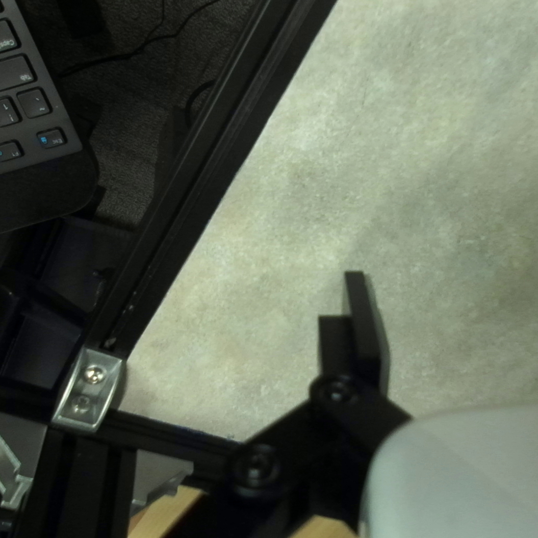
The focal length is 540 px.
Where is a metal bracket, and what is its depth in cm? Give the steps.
Position in the image: (86, 392)
Edges: (75, 430), (102, 351)
Size in the image = sqrt((102 - 75)^2 + (430 - 351)^2) = 83 px
Real size ≈ 3.5 cm
Depth = focal length * real size / size in the image = 540 * 3.5 / 83 = 22.8 cm
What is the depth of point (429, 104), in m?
0.204
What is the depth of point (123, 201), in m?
1.145
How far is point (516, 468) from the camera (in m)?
0.072
